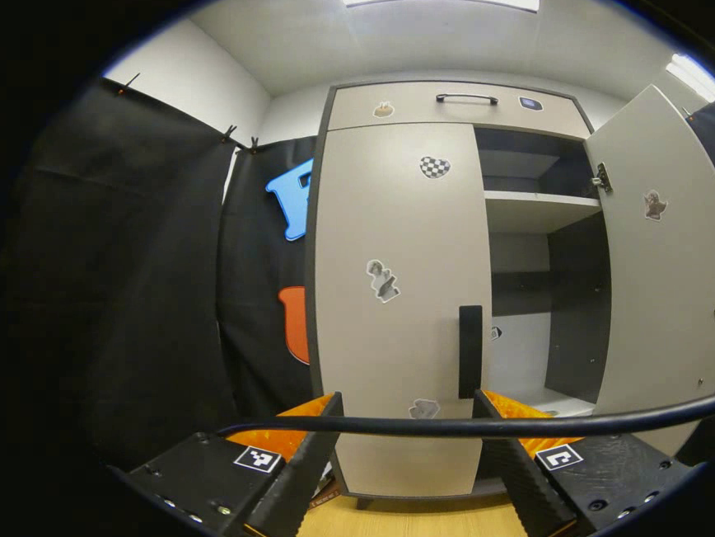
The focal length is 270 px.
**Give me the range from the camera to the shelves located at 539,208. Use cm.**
About 35.7 centimeters

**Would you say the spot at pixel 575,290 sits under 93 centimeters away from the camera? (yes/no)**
Yes

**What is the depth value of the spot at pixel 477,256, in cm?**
About 32.7 centimeters

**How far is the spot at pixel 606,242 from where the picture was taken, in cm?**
About 29.2 centimeters

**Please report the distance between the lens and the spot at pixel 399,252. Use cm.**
About 34.8 centimeters

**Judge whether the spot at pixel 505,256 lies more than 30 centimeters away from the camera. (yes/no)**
Yes

